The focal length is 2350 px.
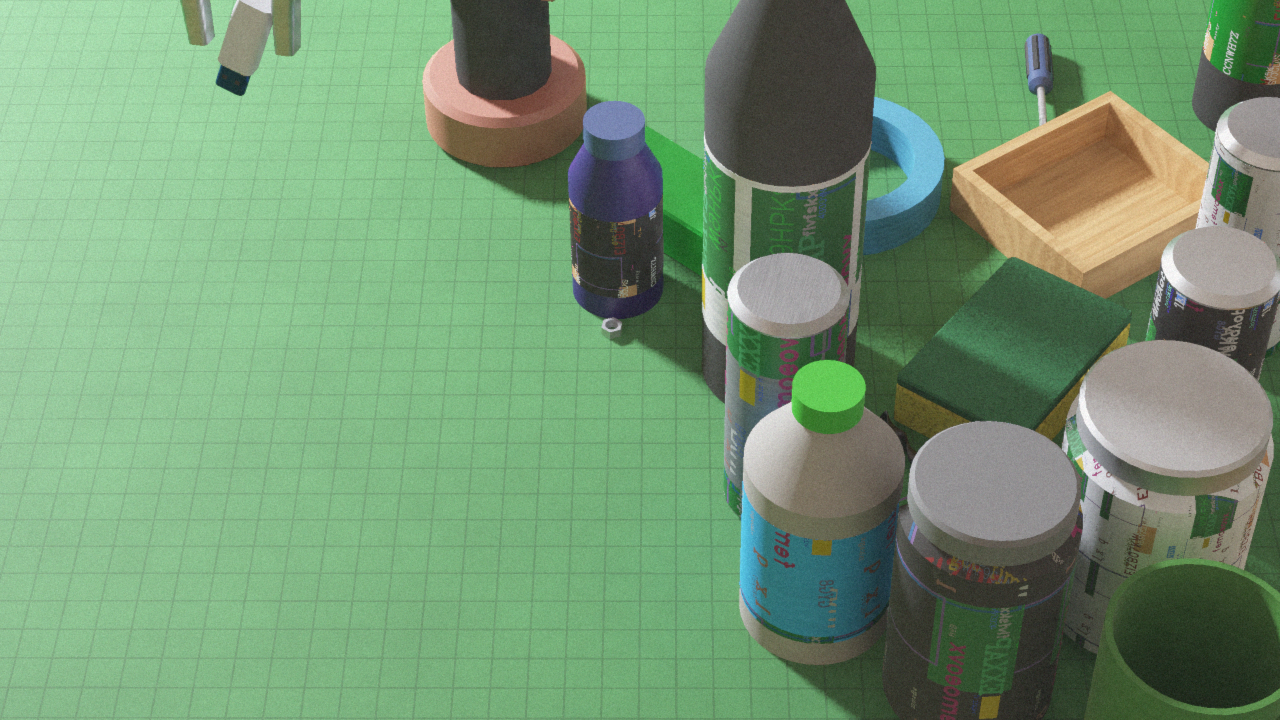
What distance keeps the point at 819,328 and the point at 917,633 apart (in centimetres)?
13.7

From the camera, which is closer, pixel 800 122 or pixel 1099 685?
pixel 1099 685

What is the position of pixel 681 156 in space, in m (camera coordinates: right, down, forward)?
(0.022, -0.108, 1.244)

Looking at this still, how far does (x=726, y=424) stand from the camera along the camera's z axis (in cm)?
107.2

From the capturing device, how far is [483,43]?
1.245 meters

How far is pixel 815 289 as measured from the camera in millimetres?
1018

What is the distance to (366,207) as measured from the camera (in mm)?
1263

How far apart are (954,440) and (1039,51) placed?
1.455ft

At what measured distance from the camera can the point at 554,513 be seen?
110.7 cm

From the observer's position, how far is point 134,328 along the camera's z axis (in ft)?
3.933

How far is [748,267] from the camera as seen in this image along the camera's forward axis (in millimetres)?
1029

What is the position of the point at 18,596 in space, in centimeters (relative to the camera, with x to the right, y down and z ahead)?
(-28.4, 10.8, 107.5)

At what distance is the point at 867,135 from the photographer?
1050mm

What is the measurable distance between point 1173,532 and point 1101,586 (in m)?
0.051

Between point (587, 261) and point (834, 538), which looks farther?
point (587, 261)

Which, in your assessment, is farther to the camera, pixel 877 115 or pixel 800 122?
pixel 877 115

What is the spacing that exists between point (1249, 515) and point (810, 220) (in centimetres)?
23.2
